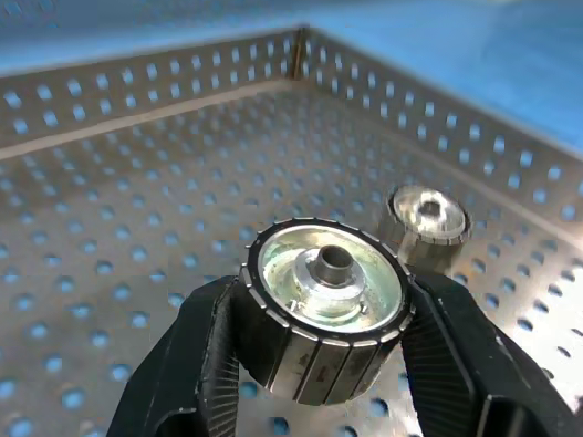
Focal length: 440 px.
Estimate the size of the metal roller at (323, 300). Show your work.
Real span ≈ 4.5 cm
Edge pixels: (289, 398), (349, 227)
Apparent span = √((349 - 289)² + (398 - 227)²) = 181 px
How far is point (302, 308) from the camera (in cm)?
8.8
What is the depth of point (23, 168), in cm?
24.0
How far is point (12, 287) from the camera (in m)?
0.18
